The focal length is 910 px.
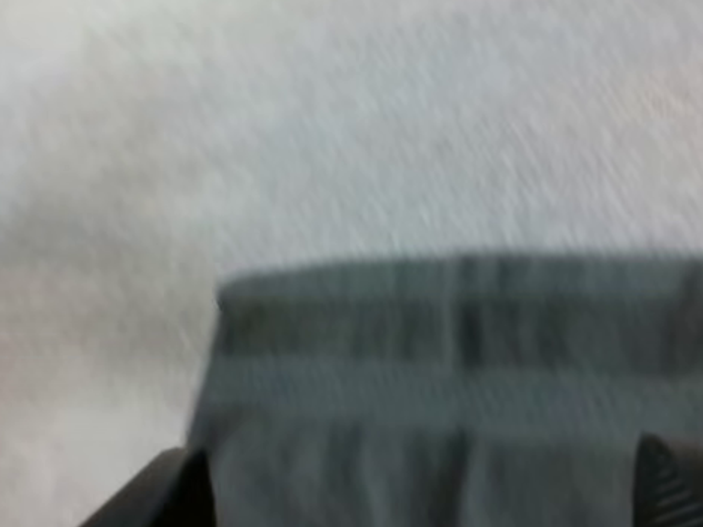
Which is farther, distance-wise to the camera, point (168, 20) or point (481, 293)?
point (168, 20)

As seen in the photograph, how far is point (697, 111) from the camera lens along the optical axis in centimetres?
31.9

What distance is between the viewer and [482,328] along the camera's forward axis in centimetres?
35.1

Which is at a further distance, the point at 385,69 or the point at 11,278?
the point at 11,278

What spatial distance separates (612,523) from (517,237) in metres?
0.112

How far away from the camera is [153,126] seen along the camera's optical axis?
52.7 cm

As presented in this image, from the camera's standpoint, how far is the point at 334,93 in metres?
0.439

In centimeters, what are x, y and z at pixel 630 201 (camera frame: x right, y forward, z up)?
(9.9, 32.6, 2.2)

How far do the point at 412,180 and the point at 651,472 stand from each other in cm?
29.2

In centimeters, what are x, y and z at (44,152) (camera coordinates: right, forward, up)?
(-19.6, 59.6, 7.1)

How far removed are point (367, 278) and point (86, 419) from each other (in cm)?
19.6

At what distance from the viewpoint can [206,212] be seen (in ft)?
1.564

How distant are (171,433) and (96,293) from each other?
111mm

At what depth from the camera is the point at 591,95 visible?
348 mm

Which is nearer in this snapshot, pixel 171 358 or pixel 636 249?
pixel 636 249

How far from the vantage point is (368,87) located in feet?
1.393

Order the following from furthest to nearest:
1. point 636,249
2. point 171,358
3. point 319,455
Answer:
point 171,358 → point 319,455 → point 636,249

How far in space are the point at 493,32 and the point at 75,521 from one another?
1.052 feet

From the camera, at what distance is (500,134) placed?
1.213 feet

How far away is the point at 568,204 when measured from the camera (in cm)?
34.2

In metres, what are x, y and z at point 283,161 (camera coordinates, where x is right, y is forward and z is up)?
(-0.033, 0.450, 0.050)

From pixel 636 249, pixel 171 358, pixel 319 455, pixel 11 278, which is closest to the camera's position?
pixel 636 249

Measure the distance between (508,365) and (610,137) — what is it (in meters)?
0.092
